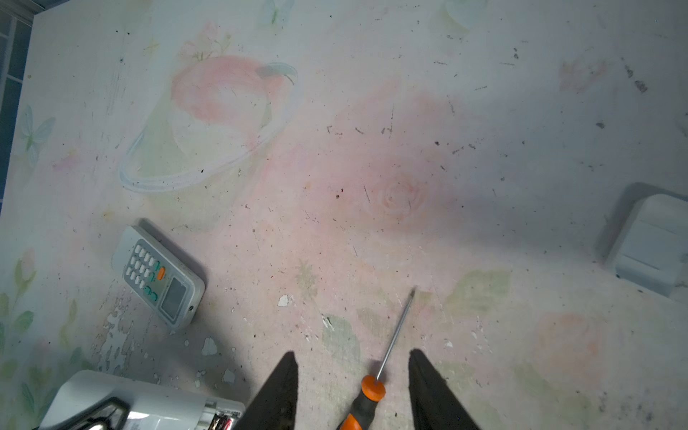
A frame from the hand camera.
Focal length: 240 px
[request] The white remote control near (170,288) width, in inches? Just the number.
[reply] 2.4
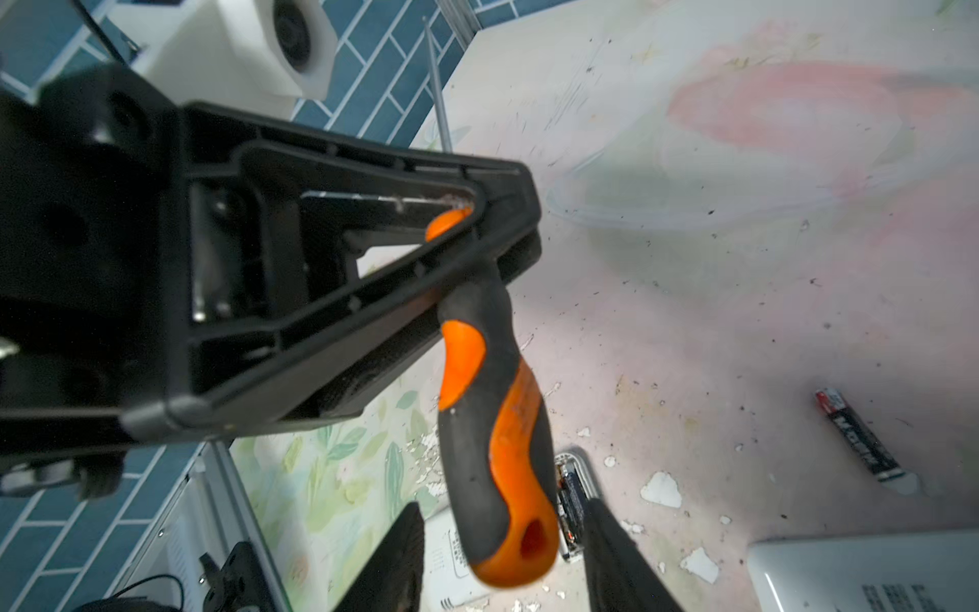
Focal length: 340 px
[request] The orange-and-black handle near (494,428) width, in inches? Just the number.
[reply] 1.0
